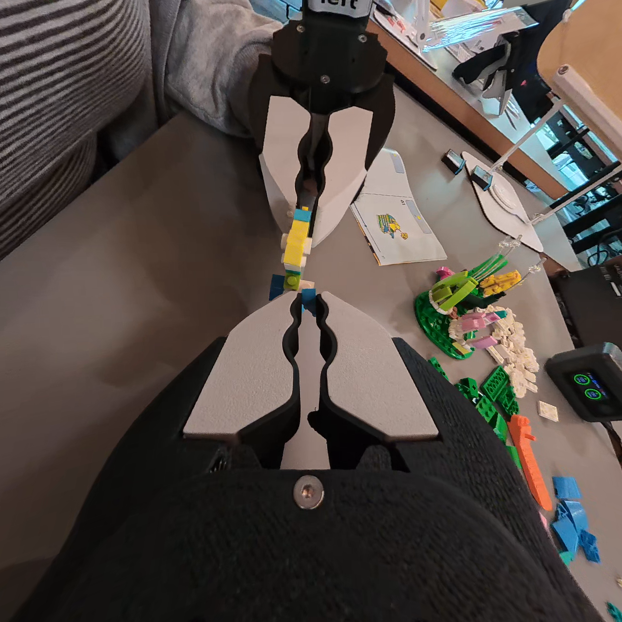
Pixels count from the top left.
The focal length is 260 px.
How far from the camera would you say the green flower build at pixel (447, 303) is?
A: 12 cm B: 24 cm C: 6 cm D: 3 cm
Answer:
B
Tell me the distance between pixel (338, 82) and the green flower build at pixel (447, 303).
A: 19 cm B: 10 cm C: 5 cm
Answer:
A
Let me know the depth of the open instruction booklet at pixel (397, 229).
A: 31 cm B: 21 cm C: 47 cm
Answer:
A
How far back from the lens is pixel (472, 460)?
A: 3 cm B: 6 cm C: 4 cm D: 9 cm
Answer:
B
